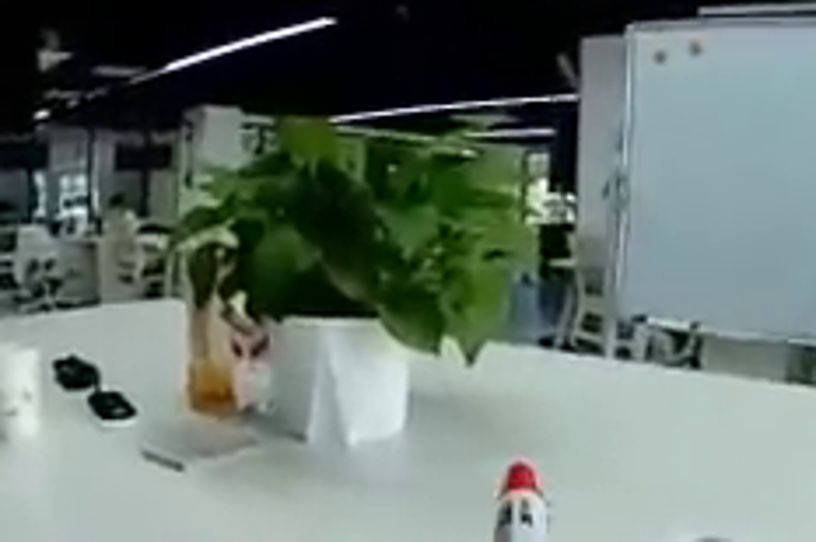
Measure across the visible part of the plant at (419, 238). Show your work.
Actual size ≈ 33.7 cm
Edges: (212, 198), (531, 261)
Apparent size = √((531 − 212)² + (261 − 198)²) = 325 px
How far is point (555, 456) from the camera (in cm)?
70.5
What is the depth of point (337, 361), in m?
0.699
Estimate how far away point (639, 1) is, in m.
4.614
